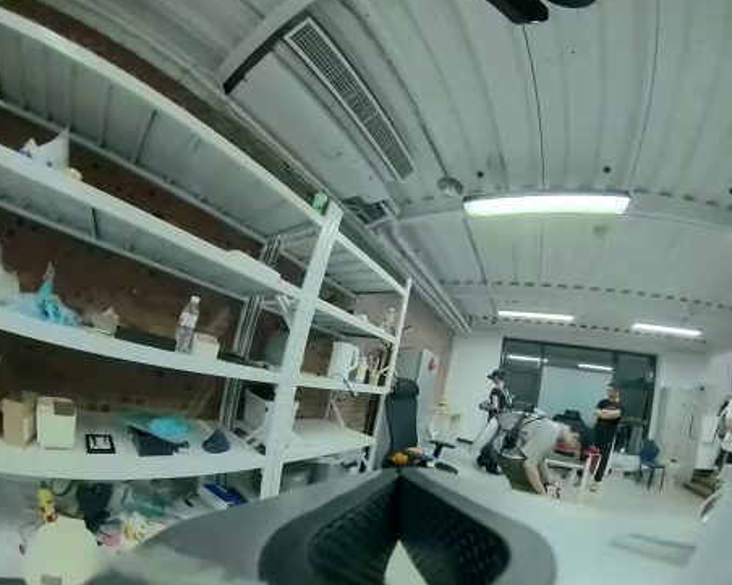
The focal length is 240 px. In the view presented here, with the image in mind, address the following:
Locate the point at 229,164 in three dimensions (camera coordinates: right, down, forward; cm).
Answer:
(-59.3, -57.6, 98.6)

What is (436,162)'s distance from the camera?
74.68 inches

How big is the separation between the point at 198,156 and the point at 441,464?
2.440m

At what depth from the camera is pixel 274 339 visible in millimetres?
1586

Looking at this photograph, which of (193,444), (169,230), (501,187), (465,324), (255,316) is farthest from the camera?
(465,324)

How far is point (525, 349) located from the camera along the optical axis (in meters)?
4.189

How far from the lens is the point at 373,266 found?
64.69 inches

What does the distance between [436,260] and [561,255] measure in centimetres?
153.5

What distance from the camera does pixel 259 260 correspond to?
5.339 feet

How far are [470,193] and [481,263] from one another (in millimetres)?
1201

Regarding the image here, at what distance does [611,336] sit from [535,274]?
2732mm

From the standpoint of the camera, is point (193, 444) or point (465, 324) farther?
point (465, 324)

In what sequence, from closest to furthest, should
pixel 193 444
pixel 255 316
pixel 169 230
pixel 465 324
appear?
pixel 169 230, pixel 193 444, pixel 255 316, pixel 465 324

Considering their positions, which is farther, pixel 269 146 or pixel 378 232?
pixel 378 232

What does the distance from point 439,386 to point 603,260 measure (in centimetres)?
333.9

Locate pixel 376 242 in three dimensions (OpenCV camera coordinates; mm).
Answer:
(107, -532, 2603)

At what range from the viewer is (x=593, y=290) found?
8.376ft

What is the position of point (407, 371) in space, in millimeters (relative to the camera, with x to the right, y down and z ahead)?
(426, 815, 2400)

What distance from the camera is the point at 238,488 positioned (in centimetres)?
114.1

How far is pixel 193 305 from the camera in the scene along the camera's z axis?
2.836 ft

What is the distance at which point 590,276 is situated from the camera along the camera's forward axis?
237.4 cm

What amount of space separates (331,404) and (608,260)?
3296mm

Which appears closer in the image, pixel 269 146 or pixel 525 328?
pixel 269 146
